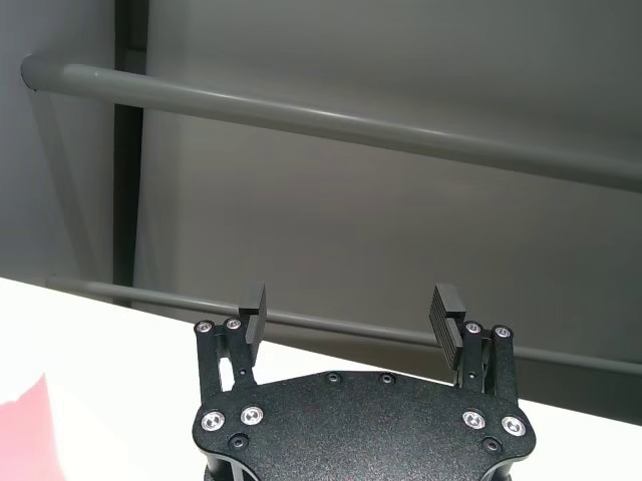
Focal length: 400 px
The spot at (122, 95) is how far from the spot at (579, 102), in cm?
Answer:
I'd say 83.1 cm.
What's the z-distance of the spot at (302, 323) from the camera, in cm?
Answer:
72.1 cm.
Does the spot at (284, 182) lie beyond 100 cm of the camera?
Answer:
no
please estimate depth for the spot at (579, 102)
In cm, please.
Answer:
The camera is 77.6 cm from the spot at (579, 102).
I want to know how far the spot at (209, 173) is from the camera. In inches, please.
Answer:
Around 32.7 in.
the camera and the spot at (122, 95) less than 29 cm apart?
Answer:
no
